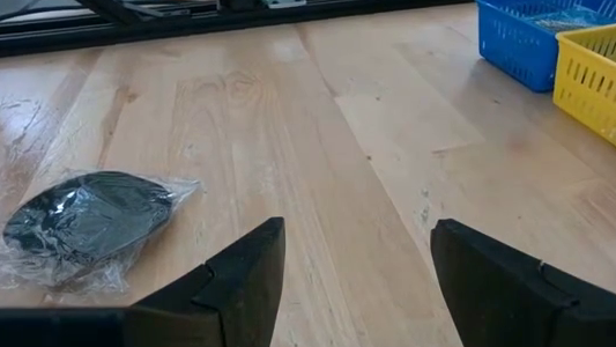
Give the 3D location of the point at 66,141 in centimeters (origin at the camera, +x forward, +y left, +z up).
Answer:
(30.7, 19.3, 2.6)

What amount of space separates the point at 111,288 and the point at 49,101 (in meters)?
0.259

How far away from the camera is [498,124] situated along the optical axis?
0.288 m

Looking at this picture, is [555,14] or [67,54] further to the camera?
[67,54]

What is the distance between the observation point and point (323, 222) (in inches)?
8.61

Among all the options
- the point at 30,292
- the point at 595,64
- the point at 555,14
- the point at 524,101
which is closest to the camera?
the point at 30,292

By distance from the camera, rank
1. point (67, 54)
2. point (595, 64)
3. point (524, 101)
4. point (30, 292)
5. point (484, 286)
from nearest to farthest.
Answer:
point (484, 286) < point (30, 292) < point (595, 64) < point (524, 101) < point (67, 54)

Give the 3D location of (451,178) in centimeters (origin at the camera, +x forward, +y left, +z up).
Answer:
(24.1, -9.3, -0.3)

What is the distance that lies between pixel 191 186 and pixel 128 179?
0.123 ft

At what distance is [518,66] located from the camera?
33.1 cm

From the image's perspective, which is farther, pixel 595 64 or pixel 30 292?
pixel 595 64

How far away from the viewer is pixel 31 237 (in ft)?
0.694

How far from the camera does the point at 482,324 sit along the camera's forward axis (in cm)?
7.9

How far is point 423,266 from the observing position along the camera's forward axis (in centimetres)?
19.0

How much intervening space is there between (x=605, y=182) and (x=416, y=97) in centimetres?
15.2

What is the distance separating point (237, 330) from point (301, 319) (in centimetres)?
11.2

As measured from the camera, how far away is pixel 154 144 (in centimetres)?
29.6

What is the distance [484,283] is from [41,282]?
0.699ft

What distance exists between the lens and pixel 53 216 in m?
0.218

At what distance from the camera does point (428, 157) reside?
10.25 inches

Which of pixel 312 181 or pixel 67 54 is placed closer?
pixel 312 181

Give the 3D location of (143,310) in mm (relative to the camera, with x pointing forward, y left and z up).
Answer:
(39, 17, -14)

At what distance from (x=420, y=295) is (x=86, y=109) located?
0.328 meters
